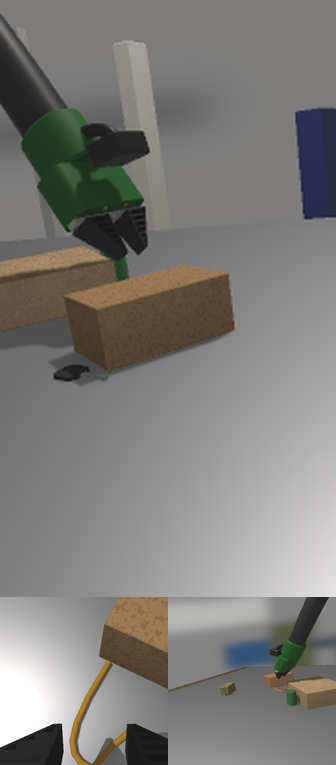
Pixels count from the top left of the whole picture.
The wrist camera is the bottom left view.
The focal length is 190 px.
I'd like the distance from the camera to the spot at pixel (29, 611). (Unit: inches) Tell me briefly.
Depth: 7.0 in.
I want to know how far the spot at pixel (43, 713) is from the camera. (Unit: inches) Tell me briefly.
I'd say 6.0 in.
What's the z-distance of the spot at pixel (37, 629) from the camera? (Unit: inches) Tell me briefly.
The camera is 6.8 in from the spot at pixel (37, 629).
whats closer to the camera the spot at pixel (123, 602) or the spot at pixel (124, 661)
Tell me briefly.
Should be the spot at pixel (123, 602).
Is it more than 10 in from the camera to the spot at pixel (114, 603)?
no
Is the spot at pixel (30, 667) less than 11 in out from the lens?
yes
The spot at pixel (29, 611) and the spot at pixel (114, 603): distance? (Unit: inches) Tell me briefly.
Looks like 3.0 in.
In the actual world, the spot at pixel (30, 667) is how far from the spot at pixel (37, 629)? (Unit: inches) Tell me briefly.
Roughly 1.4 in in a straight line.
